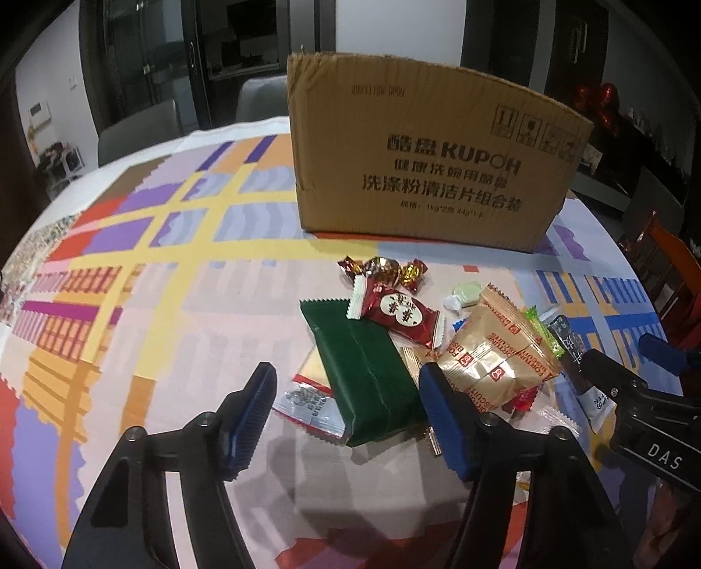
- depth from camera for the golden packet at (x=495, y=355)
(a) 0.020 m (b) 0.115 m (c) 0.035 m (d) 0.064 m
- b
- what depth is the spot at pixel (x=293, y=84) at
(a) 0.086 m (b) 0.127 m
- b
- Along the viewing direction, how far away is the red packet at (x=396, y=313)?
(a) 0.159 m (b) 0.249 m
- a
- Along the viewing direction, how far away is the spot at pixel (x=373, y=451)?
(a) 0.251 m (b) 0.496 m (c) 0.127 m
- c
